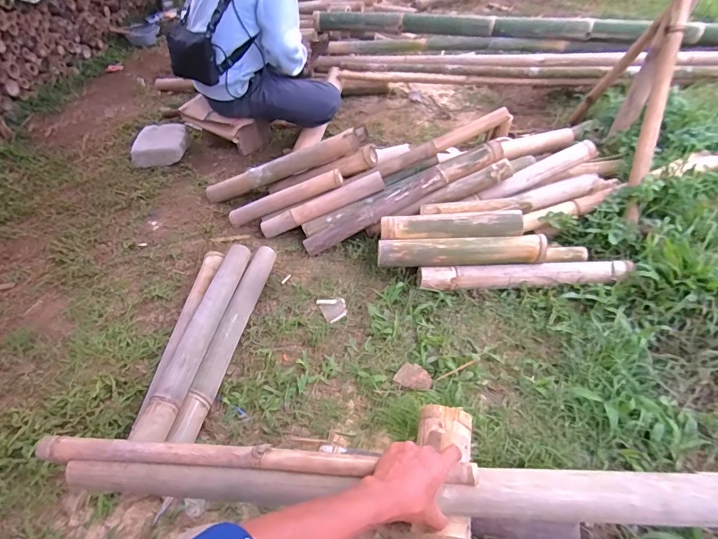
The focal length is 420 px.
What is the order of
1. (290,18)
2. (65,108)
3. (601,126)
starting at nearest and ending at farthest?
(290,18) → (601,126) → (65,108)

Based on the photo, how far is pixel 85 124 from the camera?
1.945 meters

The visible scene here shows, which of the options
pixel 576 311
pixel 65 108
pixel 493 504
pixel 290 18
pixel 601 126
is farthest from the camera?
pixel 65 108

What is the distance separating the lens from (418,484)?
0.550 m

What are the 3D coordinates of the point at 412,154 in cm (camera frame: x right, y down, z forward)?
(15.9, -35.1, 131.0)

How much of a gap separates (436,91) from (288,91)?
919mm

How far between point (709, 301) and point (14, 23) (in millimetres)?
2933

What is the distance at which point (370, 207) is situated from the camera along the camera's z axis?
1258 mm

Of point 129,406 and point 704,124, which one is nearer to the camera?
point 129,406

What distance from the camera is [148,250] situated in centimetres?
131.5

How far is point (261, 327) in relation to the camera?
1094 millimetres

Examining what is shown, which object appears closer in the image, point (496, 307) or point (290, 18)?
point (496, 307)

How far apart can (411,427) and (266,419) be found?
0.314m

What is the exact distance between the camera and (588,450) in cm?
86.8

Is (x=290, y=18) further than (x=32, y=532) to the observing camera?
Yes

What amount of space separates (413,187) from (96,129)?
162.4 centimetres

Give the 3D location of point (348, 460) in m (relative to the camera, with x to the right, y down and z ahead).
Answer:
(-0.017, 0.272, 0.600)

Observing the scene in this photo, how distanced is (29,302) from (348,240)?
95.6 centimetres

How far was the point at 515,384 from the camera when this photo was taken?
99.4cm

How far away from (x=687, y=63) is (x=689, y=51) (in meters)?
0.104

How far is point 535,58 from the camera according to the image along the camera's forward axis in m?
1.920

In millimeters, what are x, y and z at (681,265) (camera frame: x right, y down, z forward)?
(777, -10, 1103)

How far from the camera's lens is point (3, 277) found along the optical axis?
3.963 feet
